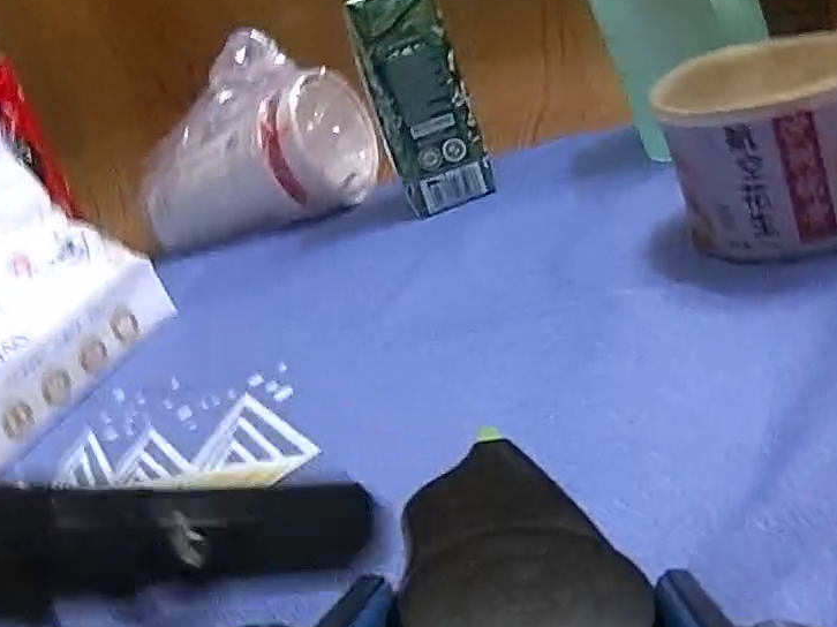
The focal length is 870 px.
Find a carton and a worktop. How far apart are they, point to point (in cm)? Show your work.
Carton: pixel (417, 90), depth ≈ 42.1 cm
Worktop: pixel (657, 390), depth ≈ 23.3 cm
Gap in the image plane ≈ 17.8 cm
Depth gap = 42.1 - 23.3 = 18.8 cm
Straight-line distance = √(gap in the image plane² + depth gap²) = √(17.8² + 18.8²) = 25.9 cm
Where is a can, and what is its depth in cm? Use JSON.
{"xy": [784, 148], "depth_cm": 24.8}
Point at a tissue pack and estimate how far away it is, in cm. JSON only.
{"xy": [0, 309], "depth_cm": 36.8}
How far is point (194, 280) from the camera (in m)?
0.494
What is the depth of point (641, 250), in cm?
31.2
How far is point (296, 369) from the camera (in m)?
0.328
